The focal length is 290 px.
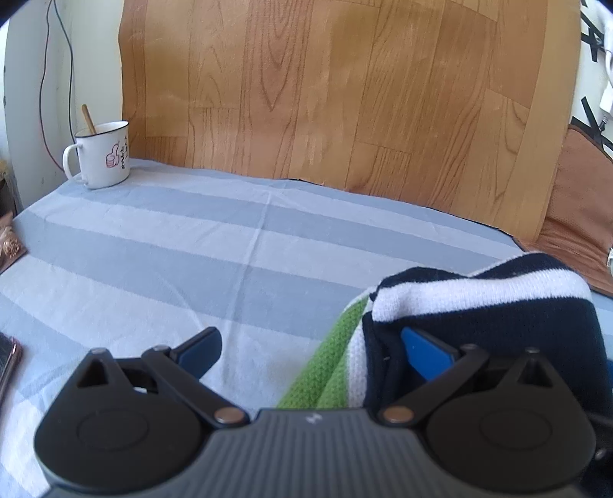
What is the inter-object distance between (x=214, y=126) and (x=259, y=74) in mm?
104

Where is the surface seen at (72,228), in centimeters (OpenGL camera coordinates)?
(-26.7, 4.2, -23.4)

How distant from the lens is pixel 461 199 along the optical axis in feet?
1.333

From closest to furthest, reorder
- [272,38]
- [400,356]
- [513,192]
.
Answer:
1. [400,356]
2. [272,38]
3. [513,192]

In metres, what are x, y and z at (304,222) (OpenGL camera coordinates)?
(-0.009, 0.047, -0.308)

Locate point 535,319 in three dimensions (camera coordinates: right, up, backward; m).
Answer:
(0.090, -0.022, -0.089)

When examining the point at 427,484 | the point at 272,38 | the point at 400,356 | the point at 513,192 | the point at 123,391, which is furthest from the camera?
the point at 513,192

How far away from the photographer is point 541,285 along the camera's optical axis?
0.300ft

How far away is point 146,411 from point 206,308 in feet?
0.463

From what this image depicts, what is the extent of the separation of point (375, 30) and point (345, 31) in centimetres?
4.2

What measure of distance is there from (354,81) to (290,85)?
8.8 centimetres

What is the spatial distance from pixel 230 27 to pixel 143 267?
0.347 metres

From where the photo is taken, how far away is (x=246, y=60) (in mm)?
322

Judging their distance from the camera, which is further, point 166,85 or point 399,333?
point 166,85

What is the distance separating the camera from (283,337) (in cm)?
18.5

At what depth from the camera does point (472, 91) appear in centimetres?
30.9

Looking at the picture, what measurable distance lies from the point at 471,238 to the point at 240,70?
1.334 feet

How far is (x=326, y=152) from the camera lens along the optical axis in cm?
39.2

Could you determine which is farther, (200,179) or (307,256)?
(200,179)

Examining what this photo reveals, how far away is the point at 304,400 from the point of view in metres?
0.127

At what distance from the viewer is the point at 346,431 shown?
5.6 cm

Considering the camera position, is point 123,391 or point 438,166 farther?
point 438,166

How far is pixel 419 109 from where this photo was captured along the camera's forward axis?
0.342 meters
